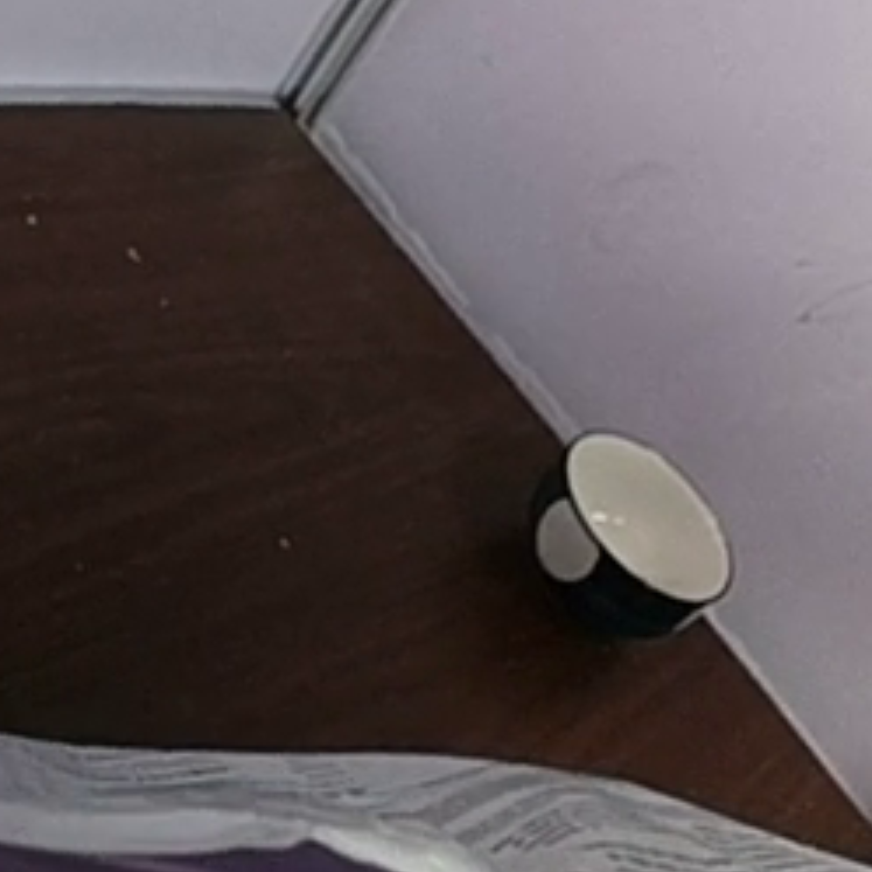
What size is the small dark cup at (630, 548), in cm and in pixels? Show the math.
Physical size ≈ 10.3 cm
Opposite edges: (553, 471), (697, 615)
Apparent size = √((697 - 553)² + (615 - 471)²) = 204 px
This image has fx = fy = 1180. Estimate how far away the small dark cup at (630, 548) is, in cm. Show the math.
Distance = focal length × physical size / apparent size = 1180 × 10.3 / 204 = 59.6 cm
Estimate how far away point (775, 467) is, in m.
0.712
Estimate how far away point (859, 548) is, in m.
0.686
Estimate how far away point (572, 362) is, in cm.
78.9
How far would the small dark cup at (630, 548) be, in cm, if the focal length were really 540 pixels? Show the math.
Distance = focal length × physical size / apparent size = 540 × 10.3 / 204 = 27.3 cm
